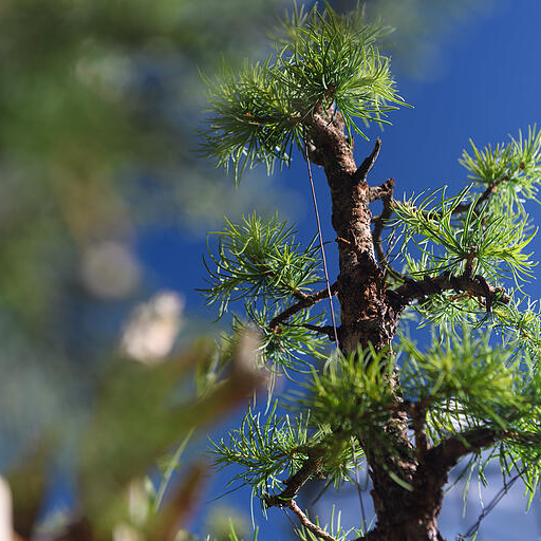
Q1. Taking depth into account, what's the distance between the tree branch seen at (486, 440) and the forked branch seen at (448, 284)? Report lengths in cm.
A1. 9.8cm

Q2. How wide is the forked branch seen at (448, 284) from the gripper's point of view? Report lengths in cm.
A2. 0.8cm

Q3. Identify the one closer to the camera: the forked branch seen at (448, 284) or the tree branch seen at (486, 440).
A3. the tree branch

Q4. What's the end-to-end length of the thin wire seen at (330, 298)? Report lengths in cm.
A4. 16.1cm

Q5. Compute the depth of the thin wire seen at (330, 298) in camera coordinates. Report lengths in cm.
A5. 37.6cm

